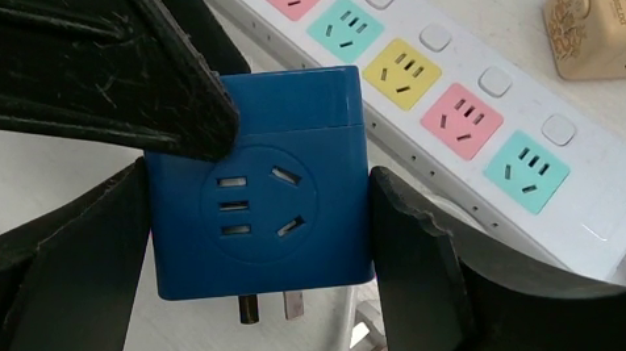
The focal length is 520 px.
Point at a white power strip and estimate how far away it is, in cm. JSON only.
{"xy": [553, 186], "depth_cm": 26.5}
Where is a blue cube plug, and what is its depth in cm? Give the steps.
Pixel: (270, 218)
Edges: (150, 192), (367, 174)
Span in the image = √((367 − 150)² + (192 − 174)²) = 218 px
Real span ≈ 5.7 cm
Distance = focal length × real span / span in the image = 520 × 5.7 / 218 = 13.6 cm
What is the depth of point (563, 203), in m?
0.262
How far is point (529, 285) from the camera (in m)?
0.067
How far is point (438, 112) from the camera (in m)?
0.282
